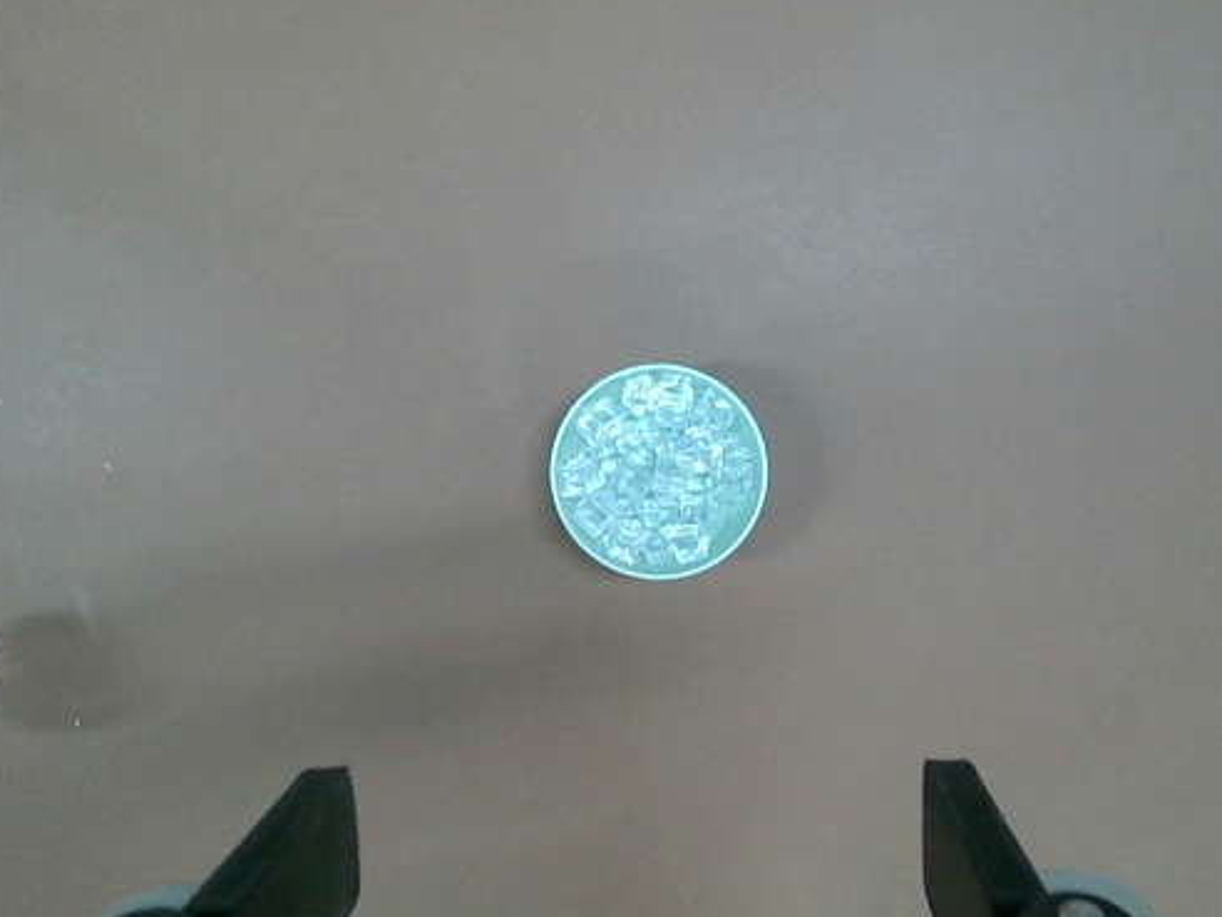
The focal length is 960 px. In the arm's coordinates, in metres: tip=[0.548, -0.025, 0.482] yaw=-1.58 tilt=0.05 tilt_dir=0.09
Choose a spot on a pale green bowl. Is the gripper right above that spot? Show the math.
Pale green bowl: at (738, 525)
Going straight down, the gripper lands at: (683, 477)
Gap right in the image ≈ 0.034 m
Gap up in the image ≈ -0.029 m
Image right, in the arm's axes = (cos(yaw), sin(yaw)) = (cos(-1.58), sin(-1.58)) = (-0.009, -1.000)
Image up, in the arm's axes = (-sin(yaw), cos(yaw)) = (1.000, -0.009)
Move = gap right × image right + gap up × image up = 0.034 × (-0.009, -1.000) + (-0.029) × (1.000, -0.009) = (-0.029, -0.034) m
New position = tip + move = (0.548, -0.025) + (-0.029, -0.034) = (0.519, -0.059) m
Length of the move = √((-0.029)² + (-0.034)²) = 0.045 m
Lined up (within 0.02 m)? 0.045 ≥ 0.02, so no
